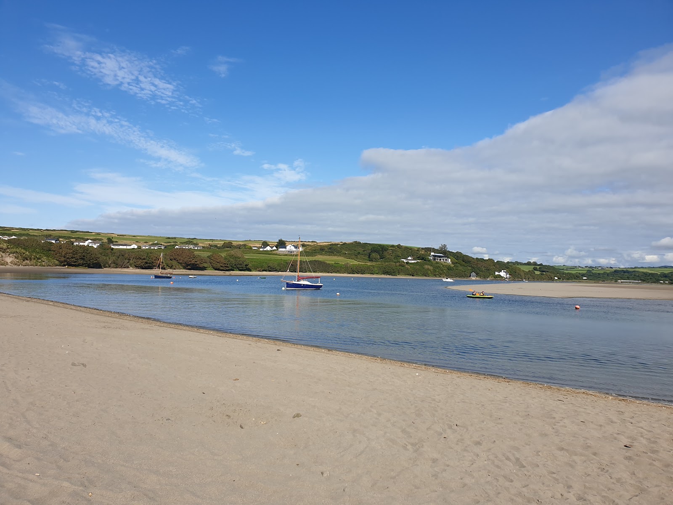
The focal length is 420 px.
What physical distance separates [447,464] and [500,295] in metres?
68.9

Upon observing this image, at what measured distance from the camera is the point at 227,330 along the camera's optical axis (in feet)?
70.4

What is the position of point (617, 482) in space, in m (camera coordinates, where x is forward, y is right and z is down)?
(6.12, 4.10, 3.37)

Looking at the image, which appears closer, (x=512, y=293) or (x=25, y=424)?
(x=25, y=424)

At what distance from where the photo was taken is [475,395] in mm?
10430

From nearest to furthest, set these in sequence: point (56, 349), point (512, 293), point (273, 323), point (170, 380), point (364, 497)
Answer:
point (364, 497) < point (170, 380) < point (56, 349) < point (273, 323) < point (512, 293)

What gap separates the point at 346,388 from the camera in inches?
406

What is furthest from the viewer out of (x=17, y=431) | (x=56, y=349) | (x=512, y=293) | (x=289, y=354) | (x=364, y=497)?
(x=512, y=293)

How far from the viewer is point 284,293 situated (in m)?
58.2

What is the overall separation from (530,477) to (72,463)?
631 centimetres

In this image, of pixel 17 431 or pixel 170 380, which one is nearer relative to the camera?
pixel 17 431

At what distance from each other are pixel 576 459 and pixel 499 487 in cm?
202

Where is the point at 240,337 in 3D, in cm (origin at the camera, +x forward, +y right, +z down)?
(1856, -424, 378)

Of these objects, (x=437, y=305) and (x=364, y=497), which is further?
(x=437, y=305)

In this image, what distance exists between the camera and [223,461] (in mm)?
5895

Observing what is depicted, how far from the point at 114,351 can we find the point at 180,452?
25.5ft

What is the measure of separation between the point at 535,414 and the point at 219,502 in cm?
712

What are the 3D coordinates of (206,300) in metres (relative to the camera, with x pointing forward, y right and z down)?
(39.88, -12.40, 4.59)

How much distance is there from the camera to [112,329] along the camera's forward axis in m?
17.0

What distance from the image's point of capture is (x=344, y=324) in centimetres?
2639

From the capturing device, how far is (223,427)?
23.5 feet

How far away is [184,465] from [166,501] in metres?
0.92

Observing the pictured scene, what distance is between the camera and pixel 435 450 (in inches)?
270
